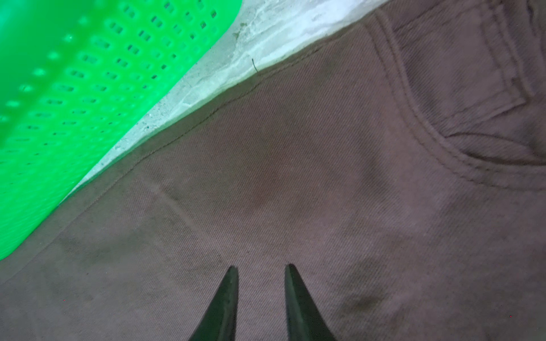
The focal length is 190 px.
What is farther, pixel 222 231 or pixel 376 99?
pixel 222 231

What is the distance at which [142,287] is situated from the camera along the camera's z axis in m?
0.148

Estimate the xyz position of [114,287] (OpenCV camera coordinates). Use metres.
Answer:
(-0.116, 0.091, 0.154)

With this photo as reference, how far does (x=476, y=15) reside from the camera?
0.102m

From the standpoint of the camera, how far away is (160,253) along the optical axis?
0.144 metres

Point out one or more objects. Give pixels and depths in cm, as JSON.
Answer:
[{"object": "trousers", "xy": [295, 177], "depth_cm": 12.3}, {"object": "green basket", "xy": [74, 88], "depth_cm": 7.4}]

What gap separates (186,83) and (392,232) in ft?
0.524

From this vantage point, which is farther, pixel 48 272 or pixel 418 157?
pixel 48 272

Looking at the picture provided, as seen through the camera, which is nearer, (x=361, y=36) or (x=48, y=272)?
(x=361, y=36)

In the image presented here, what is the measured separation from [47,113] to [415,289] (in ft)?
0.642

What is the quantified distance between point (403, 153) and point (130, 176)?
0.186m

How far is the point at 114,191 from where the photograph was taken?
150mm

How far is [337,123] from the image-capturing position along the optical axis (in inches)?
4.62

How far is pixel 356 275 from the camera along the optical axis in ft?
0.386

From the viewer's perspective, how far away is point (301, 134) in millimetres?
122

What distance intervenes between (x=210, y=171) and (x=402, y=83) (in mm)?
128

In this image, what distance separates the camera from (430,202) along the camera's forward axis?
0.107m

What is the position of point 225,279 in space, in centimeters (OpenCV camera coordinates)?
(-1.5, 4.4, 8.1)
